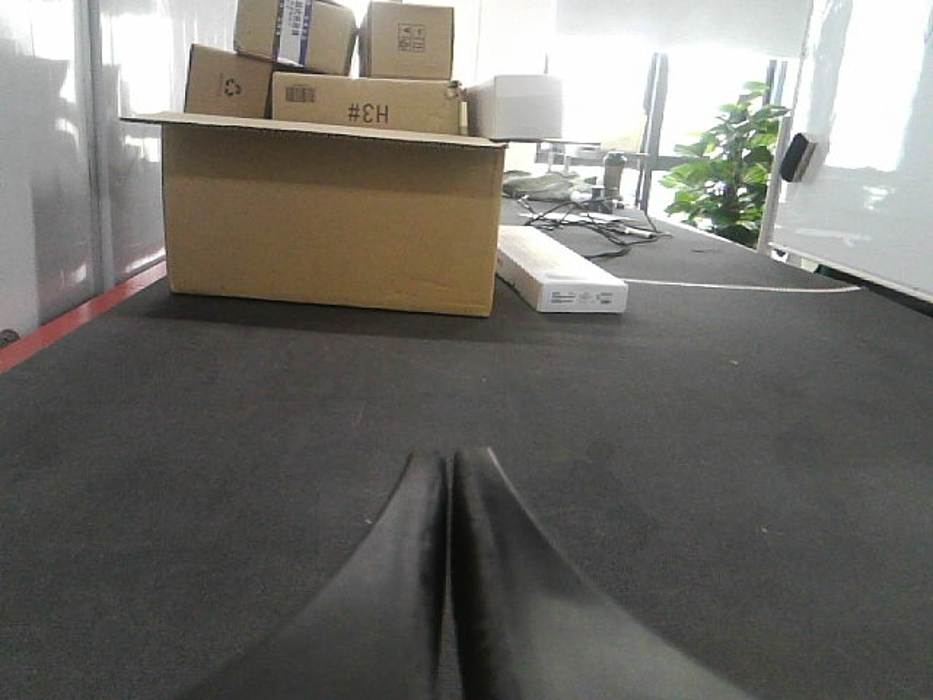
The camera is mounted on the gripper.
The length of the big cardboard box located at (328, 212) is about 44.3 centimeters.
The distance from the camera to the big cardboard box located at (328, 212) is 95.7 centimeters.
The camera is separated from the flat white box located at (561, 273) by 111.8 centimeters.
